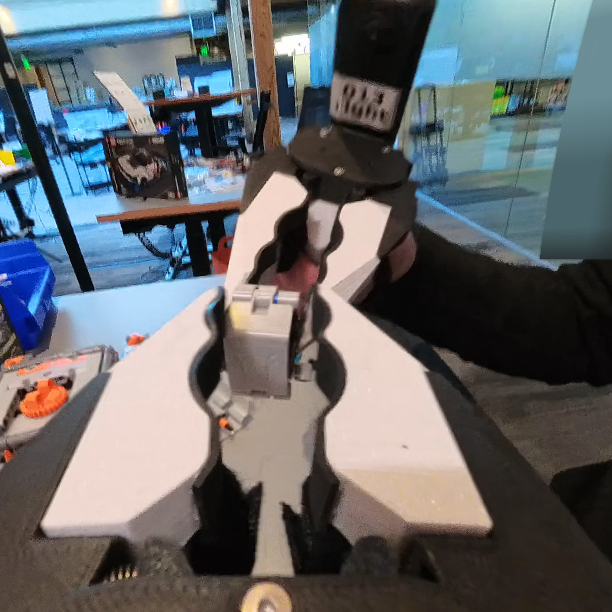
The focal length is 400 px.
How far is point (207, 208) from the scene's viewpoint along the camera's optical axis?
1.63 meters

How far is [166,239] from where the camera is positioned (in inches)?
128.53

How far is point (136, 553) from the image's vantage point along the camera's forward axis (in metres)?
0.06

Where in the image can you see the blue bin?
[19, 293]

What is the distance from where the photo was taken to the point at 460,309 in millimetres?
358

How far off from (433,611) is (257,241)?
16.8 cm

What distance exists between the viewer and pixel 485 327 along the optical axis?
0.37 meters

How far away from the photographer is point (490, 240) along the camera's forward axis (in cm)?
293.1

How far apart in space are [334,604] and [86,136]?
19.276ft

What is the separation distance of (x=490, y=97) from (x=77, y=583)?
11.760 ft

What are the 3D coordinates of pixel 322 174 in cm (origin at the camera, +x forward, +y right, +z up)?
(23.6, 0.7, 7.4)

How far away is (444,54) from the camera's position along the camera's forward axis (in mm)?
3320

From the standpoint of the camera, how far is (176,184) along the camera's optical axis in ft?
5.53

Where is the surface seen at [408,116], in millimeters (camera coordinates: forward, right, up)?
(4106, 937, 1810)
